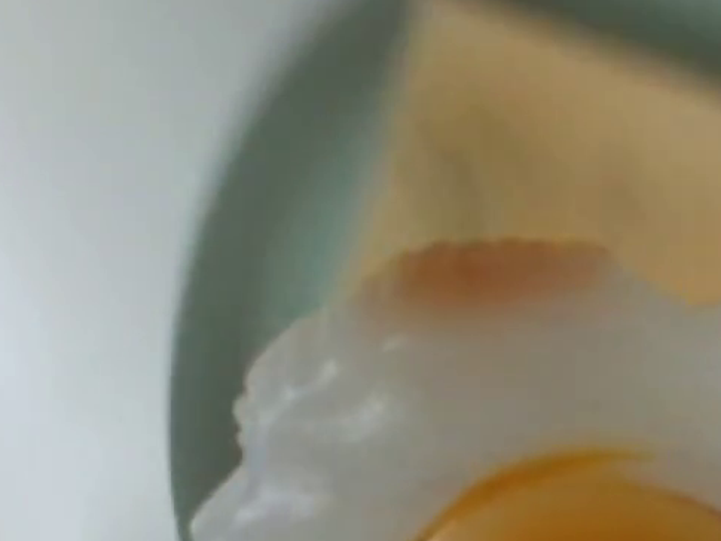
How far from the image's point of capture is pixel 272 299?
0.918 ft

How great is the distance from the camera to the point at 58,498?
1.039 ft

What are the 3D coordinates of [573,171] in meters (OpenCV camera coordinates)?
(0.036, -0.017, 0.227)

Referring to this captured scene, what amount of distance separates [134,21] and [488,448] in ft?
0.668

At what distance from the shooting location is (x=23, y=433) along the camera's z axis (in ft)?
1.062

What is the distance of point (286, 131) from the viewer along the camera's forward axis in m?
0.274

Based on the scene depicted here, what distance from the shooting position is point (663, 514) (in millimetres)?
119

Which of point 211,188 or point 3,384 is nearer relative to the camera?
point 211,188

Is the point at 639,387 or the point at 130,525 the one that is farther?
the point at 130,525

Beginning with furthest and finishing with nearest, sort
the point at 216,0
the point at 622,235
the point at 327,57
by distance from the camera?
the point at 216,0 → the point at 327,57 → the point at 622,235

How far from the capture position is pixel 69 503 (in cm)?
31.5

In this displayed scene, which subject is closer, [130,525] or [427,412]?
[427,412]

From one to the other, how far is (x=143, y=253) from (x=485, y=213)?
9.8 centimetres

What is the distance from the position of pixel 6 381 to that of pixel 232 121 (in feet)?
0.312

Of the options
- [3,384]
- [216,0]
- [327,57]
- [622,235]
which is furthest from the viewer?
[3,384]

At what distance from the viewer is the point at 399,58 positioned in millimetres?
263

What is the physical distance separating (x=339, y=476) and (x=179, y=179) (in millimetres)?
176

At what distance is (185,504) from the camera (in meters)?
0.277

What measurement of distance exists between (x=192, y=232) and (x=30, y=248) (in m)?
0.063

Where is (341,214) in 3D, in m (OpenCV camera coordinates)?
(-0.004, -0.011, 0.271)

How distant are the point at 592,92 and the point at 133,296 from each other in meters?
0.126

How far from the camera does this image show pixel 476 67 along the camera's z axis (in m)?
0.238

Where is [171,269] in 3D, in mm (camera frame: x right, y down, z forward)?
(-42, 0, 300)
